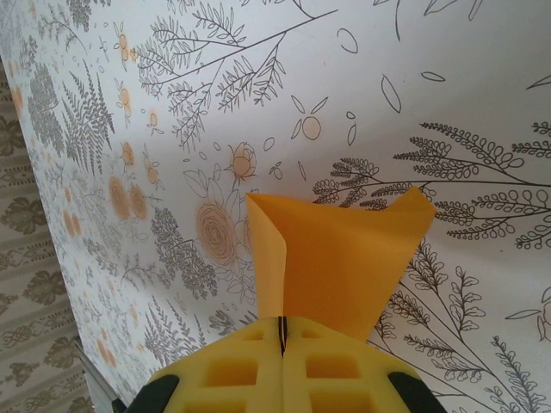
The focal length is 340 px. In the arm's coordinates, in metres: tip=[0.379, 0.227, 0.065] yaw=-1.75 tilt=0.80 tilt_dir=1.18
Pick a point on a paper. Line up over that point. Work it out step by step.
Paper: pixel (330, 262)
Spot straight below the gripper: (373, 272)
Error right in the image ≈ -0.019 m
Error up in the image ≈ 0.000 m
Image right, in the arm's axes = (cos(yaw), sin(yaw)) = (cos(-1.75), sin(-1.75)) = (-0.178, -0.984)
Image up, in the arm's axes = (-sin(yaw), cos(yaw)) = (0.984, -0.178)
Move = error right * image right + error up * image up = -0.019 * (-0.178, -0.984) + 0.000 * (0.984, -0.178) = (0.003, 0.019) m
Goal = tip + move = (0.379, 0.227) + (0.003, 0.019) = (0.382, 0.246) m
Distance to move = sqrt(0.003^2 + 0.019^2) = 0.019 m
Lined up to begin with (within 0.02 m)? 0.019 < 0.02, so yes
